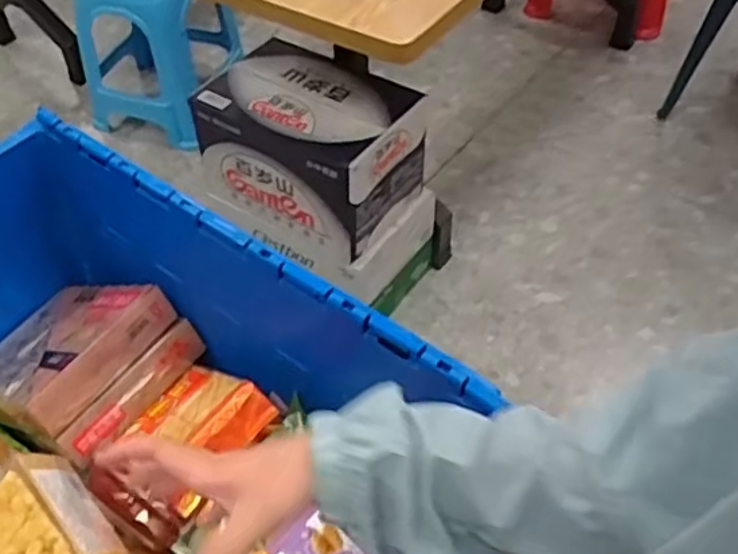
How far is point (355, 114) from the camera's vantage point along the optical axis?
1.386m

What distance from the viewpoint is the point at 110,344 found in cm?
71.8

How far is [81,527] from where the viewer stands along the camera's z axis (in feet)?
1.496

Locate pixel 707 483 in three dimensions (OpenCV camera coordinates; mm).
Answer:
(143, 87, 348)

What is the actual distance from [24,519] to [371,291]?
3.934 feet

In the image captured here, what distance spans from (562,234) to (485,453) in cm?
162.8

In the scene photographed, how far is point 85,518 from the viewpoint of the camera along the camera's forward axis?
0.469m

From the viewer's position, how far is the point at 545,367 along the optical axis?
1.662 meters

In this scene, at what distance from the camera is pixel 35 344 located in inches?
31.55

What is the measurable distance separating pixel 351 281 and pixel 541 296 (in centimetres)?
48.3

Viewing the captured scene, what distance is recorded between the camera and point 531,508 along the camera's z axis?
0.400 meters

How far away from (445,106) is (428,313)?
814mm

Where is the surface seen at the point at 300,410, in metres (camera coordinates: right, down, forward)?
(-0.063, 0.121, 0.701)

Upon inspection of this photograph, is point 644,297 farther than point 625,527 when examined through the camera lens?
Yes

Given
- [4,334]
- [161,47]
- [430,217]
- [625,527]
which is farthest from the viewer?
[161,47]

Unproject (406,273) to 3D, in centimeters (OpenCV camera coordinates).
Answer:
(8.2, -0.9, 174.4)

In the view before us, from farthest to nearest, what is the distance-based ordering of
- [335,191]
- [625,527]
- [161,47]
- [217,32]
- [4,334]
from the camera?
[217,32] > [161,47] > [335,191] > [4,334] > [625,527]

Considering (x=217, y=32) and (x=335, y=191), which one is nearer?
(x=335, y=191)

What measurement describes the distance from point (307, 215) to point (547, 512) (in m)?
1.126

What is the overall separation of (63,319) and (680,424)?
25.82 inches

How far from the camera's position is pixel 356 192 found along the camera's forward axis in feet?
4.468

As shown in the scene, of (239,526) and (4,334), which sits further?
(4,334)

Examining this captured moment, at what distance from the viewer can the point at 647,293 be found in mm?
1844
